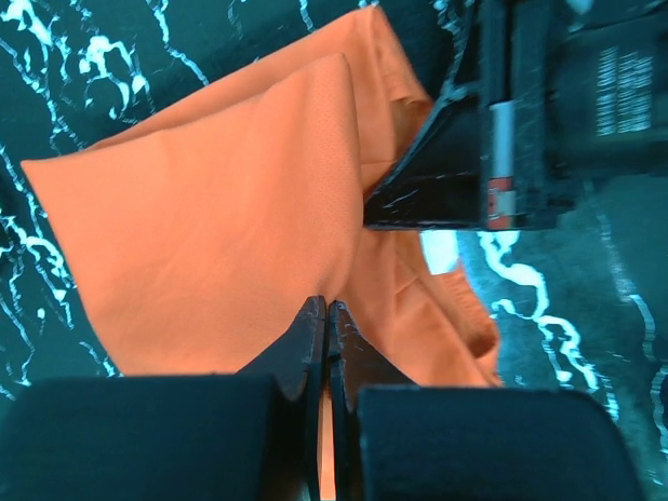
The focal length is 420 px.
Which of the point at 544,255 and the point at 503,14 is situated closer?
the point at 503,14

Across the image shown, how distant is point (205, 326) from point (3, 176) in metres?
0.17

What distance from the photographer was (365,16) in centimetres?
22.2

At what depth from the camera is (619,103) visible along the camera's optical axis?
5.71 inches

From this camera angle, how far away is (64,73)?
0.25m

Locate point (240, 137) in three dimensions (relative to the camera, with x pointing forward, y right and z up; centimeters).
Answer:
(21.2, -4.7, 5.7)

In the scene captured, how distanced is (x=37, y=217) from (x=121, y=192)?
0.295 feet

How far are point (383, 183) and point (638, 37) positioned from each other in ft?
0.39

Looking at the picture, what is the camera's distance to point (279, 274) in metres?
0.20

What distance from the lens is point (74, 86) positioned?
0.825ft

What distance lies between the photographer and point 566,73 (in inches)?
6.08

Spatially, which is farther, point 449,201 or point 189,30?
point 189,30

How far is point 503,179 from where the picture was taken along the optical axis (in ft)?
0.54

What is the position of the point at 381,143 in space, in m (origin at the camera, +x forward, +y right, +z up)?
(0.232, 0.026, 0.059)

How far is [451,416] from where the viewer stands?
32mm

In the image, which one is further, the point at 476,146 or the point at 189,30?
the point at 189,30

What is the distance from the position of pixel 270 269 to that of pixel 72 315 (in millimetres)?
169

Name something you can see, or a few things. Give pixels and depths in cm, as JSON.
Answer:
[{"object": "orange t-shirt", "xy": [203, 211], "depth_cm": 21.9}]
